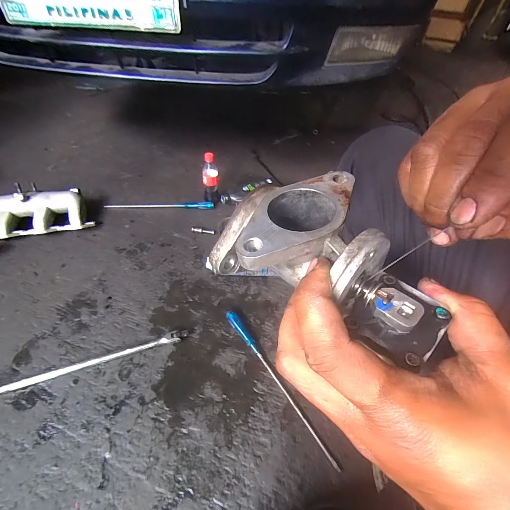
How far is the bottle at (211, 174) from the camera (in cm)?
93.8
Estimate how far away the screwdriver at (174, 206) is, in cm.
96.6
